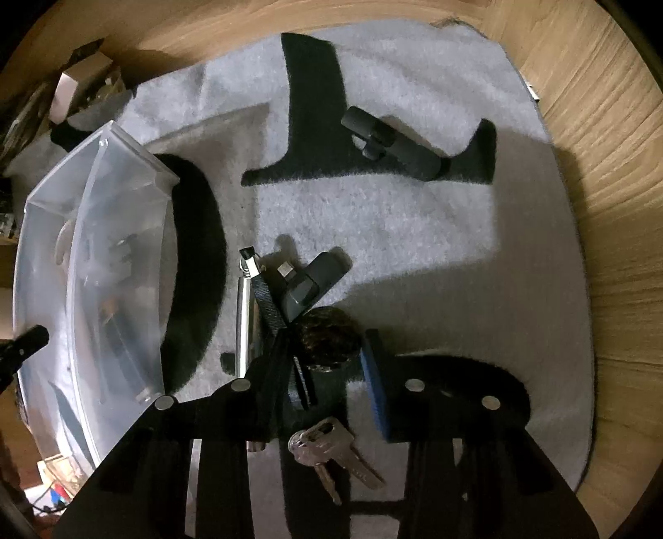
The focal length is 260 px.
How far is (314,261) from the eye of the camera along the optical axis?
0.130 m

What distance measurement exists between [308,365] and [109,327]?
4.20 inches

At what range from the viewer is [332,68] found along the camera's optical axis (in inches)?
5.70

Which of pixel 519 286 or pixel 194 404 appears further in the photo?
pixel 519 286

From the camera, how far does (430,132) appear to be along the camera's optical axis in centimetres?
13.7

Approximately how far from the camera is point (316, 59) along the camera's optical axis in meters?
0.143

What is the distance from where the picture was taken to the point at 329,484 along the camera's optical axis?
0.366 ft

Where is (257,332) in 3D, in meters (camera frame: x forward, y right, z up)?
(0.125, -0.034, -0.028)

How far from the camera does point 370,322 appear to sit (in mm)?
125

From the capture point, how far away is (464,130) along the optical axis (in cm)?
13.3

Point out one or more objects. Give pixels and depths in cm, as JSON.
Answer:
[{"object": "dark fob", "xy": [327, 336], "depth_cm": 11.6}, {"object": "grey rug", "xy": [414, 232], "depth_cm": 12.9}]

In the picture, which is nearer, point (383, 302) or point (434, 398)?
point (434, 398)

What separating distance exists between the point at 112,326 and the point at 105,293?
0.060 feet

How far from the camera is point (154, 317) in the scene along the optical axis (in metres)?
0.140

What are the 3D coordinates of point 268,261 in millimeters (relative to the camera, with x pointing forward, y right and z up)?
(137, -30, 8)

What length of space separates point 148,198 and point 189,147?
54 mm

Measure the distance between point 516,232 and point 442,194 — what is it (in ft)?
0.175

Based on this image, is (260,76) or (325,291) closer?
(325,291)
